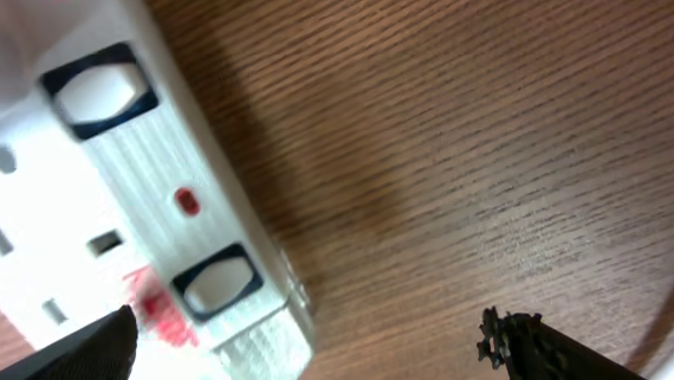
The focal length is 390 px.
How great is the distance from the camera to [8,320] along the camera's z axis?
12.3cm

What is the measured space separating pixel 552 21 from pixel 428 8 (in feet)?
0.118

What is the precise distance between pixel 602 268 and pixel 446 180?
0.068 meters

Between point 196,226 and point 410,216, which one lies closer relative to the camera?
point 196,226

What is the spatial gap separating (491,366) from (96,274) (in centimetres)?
13.9

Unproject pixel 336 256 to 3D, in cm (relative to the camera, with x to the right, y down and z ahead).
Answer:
(0.0, 2.2, 12.6)

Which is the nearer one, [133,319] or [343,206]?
[133,319]

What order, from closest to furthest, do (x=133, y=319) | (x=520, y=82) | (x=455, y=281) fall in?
(x=133, y=319) < (x=520, y=82) < (x=455, y=281)

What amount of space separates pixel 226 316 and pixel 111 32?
7.5 cm

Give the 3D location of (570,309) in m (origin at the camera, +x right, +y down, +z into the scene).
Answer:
(0.085, 0.044, 0.142)

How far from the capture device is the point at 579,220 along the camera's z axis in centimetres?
13.1

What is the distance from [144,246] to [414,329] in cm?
9.5

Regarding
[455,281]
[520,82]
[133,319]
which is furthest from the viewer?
[455,281]

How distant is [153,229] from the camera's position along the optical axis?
93mm

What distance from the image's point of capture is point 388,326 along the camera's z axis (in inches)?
5.41

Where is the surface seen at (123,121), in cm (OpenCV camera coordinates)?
(-4.9, -1.6, 8.6)

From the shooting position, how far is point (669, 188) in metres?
0.130

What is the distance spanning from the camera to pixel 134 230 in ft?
0.302

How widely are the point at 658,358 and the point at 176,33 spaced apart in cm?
20.4

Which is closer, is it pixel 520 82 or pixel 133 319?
pixel 133 319

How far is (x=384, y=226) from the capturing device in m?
0.125

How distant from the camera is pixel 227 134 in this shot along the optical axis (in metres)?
0.110

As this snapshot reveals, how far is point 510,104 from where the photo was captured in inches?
4.56
